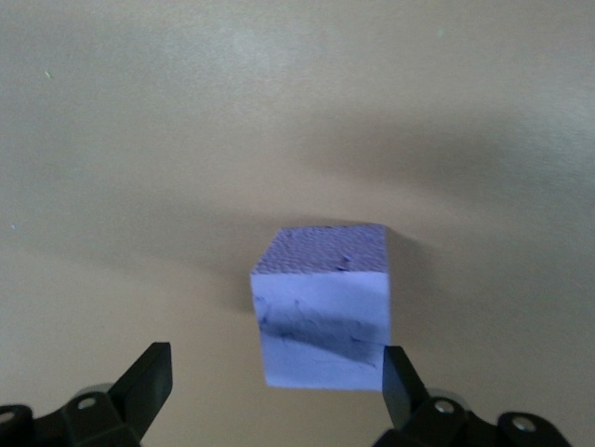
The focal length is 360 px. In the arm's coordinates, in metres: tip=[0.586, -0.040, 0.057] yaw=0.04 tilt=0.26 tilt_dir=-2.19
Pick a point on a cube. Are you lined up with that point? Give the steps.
Cube: at (321, 289)
Spot straight below the gripper: (279, 357)
Offset right in the image ≈ 0.019 m
Offset up in the image ≈ 0.036 m
Image right, in the arm's axes = (cos(yaw), sin(yaw)) = (cos(0.04), sin(0.04)) = (0.999, 0.040)
Image up, in the arm's axes = (-sin(yaw), cos(yaw)) = (-0.040, 0.999)
Move = offset right · image right + offset up · image up = 0.019 · (0.999, 0.040) + 0.036 · (-0.040, 0.999) = (0.018, 0.037) m
New position = tip + move = (0.586, -0.040) + (0.018, 0.037) = (0.604, -0.003) m
Distance to move = √(0.018² + 0.037²) = 0.041 m
Lined up (within 0.02 m)? 0.041 ≥ 0.02, so no
